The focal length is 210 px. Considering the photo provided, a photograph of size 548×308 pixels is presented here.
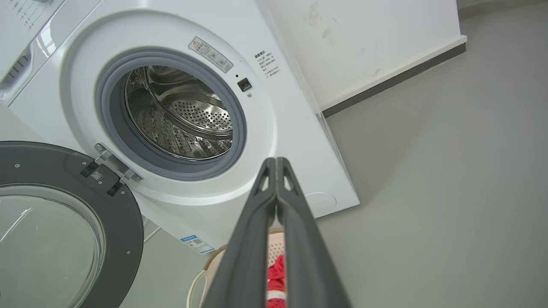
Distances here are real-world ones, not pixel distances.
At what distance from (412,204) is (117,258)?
77.7cm

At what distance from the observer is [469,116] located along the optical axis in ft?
2.180

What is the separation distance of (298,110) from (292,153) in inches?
4.37

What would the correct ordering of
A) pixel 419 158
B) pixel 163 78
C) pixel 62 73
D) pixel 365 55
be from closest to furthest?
pixel 62 73 → pixel 419 158 → pixel 163 78 → pixel 365 55

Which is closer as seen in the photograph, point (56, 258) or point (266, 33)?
point (266, 33)

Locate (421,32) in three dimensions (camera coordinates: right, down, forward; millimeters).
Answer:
(629, -505, 862)

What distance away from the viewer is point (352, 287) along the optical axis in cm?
50.3

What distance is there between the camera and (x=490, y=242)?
16.56 inches

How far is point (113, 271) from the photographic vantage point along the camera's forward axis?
19.50 inches

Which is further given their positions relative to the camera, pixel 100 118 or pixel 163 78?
pixel 163 78

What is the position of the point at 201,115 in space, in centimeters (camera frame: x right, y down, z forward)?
(-29.7, -15.5, 89.0)

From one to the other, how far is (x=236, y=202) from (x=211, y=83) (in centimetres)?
34.3

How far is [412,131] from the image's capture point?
74.8 centimetres

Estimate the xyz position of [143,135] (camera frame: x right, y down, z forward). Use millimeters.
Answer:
(-360, -47, 590)

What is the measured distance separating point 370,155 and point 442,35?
63.5cm

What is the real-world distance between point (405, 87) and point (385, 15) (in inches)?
12.55

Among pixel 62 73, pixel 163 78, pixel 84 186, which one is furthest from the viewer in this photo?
pixel 163 78

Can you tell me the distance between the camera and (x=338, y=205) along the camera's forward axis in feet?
2.044

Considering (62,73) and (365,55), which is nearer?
(62,73)

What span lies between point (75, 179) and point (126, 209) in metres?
0.133

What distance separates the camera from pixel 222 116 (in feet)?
2.920

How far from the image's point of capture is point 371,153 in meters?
0.780

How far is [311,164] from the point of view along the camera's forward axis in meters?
0.527
